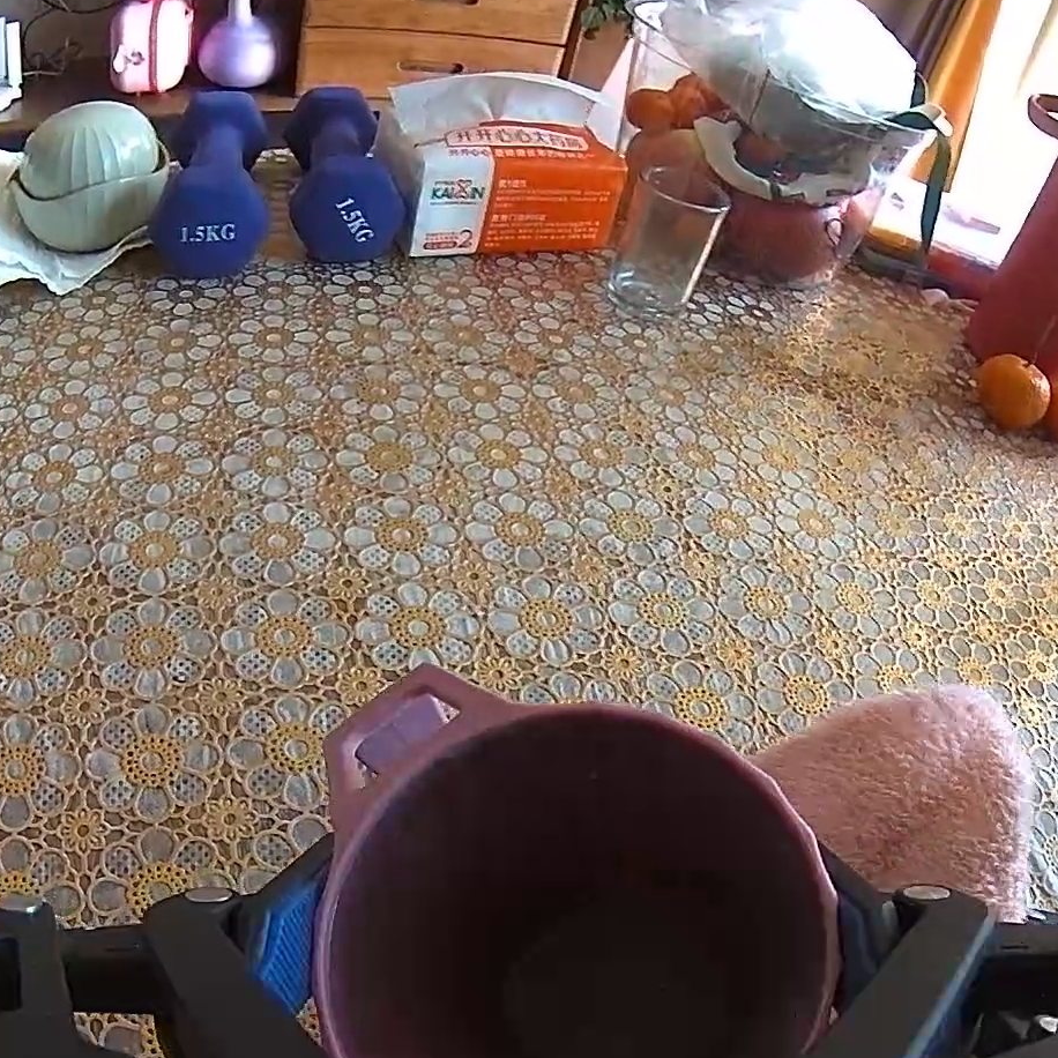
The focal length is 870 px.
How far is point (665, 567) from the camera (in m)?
0.362
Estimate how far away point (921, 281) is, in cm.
61.6
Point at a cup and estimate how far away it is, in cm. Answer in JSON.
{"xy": [579, 901], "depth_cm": 15.7}
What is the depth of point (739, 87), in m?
0.435
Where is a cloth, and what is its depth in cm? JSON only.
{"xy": [914, 785], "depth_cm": 18.0}
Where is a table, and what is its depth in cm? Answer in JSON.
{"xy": [463, 474], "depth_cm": 36.7}
